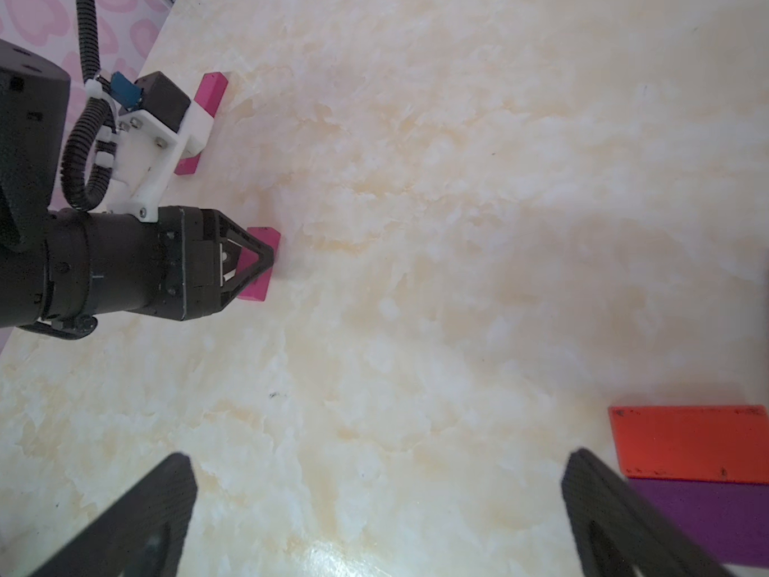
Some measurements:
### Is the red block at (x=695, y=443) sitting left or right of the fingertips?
right

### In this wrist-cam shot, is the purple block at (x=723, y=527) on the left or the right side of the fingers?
right

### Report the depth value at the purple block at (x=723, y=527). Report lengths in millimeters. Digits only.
164

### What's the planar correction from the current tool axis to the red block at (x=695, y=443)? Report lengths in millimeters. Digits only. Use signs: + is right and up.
(150, -63)

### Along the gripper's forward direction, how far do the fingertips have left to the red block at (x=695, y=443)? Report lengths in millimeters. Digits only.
60

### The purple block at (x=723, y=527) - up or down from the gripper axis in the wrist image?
down

